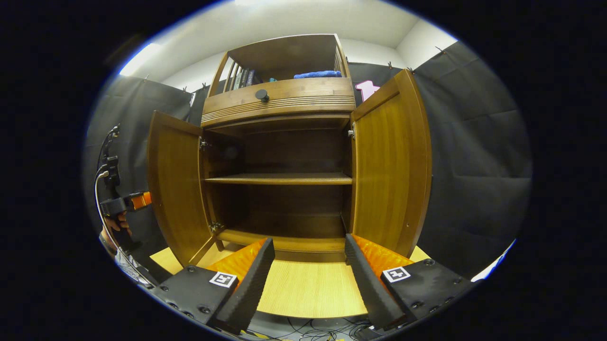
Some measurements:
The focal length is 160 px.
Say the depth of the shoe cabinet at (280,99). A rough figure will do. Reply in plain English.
The shoe cabinet at (280,99) is at a depth of 43cm.
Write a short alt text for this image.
A fisheye view from a gripper facing a brown wooden cabinet in front of black curtains.
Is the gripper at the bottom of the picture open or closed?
It is open.
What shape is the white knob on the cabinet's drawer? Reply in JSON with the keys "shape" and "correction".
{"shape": "round", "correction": "The knob on the drawer is black, not white."}
